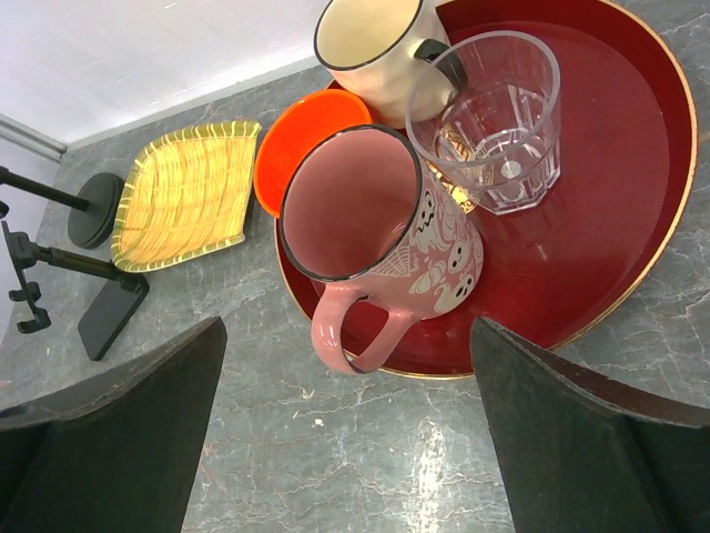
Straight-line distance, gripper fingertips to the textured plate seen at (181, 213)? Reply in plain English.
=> The distance separating the textured plate seen at (181, 213) from the fingertips is 16.0 inches.
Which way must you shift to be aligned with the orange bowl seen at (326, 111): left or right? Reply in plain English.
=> To center on the orange bowl, the arm must translate left.
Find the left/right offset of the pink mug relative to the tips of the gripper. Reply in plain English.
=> With respect to the gripper tips, the lateral displacement of the pink mug is 0.6 inches to the right.
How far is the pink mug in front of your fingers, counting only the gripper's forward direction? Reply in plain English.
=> Along the gripper's pointing direction, the pink mug lies ahead of the fingertips by 5.1 inches.
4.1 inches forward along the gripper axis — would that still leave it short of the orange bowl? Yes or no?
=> Yes
